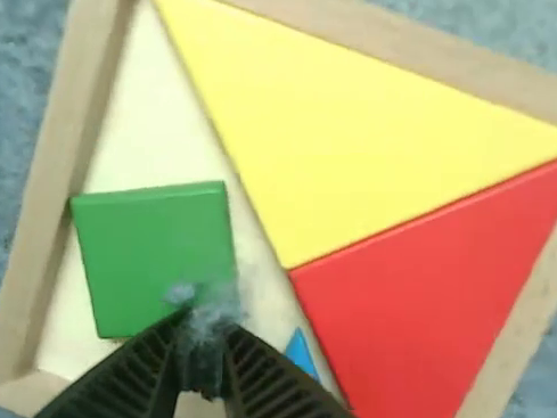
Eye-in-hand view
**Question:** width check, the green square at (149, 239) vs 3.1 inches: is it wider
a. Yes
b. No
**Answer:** b

